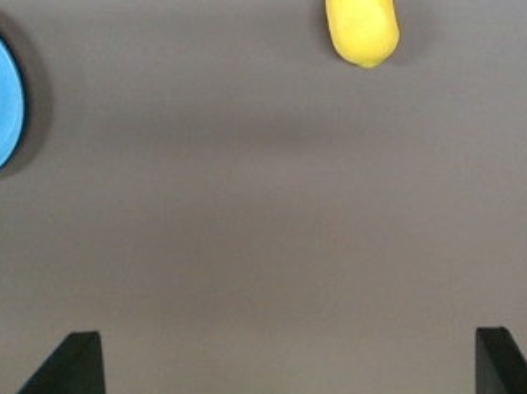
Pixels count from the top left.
Estimate the straight-line distance from the gripper tips to the lemon. Don't use digits. Answer: Three hundred seventy-three millimetres
